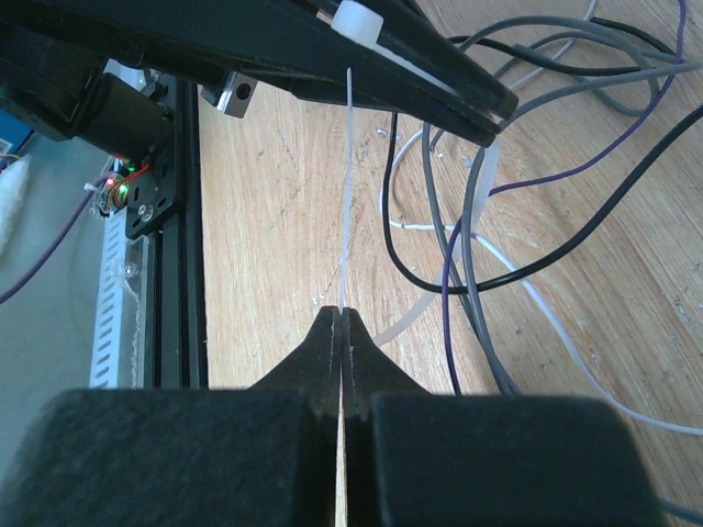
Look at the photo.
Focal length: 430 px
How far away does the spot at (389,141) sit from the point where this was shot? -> Roughly 25.1 centimeters
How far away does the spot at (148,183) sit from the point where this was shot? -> Roughly 37.7 centimeters
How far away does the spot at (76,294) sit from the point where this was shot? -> Roughly 40.5 centimeters
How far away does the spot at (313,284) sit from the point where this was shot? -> Roughly 24.8 centimeters
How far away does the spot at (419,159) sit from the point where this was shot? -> Roughly 23.5 centimeters
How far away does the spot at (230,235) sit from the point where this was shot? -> Roughly 30.8 centimeters
